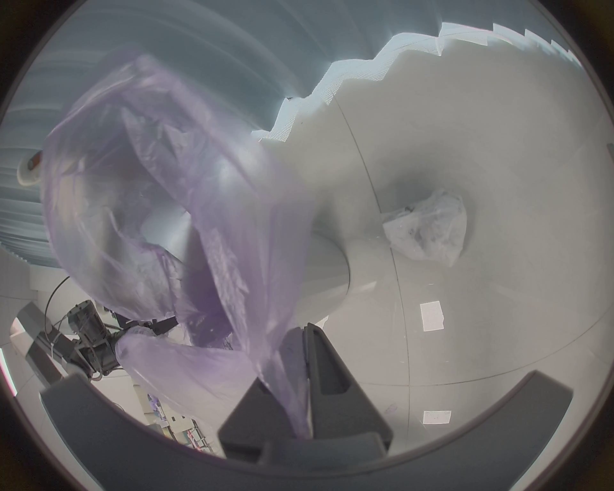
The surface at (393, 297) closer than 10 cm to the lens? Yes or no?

No

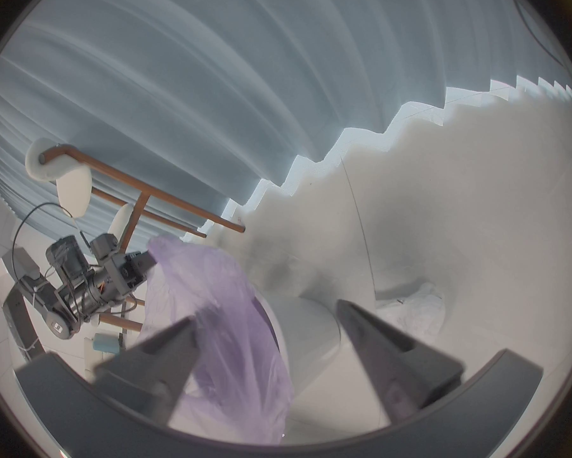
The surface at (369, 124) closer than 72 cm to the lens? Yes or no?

Yes

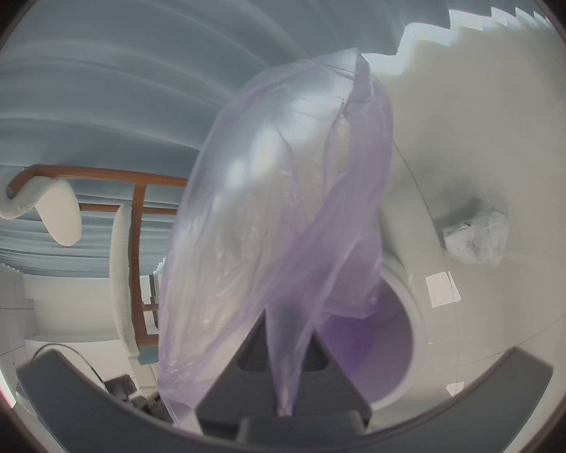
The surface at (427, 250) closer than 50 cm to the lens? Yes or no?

Yes

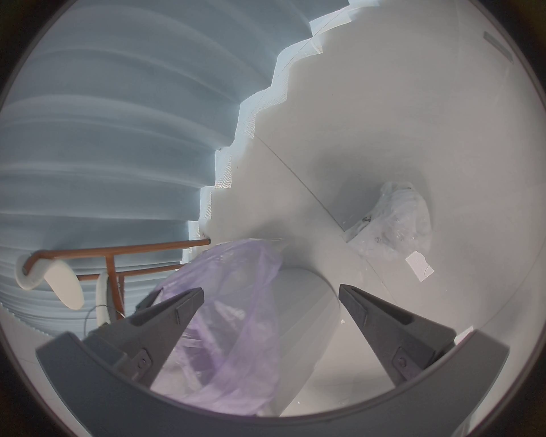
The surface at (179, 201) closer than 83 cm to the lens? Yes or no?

Yes

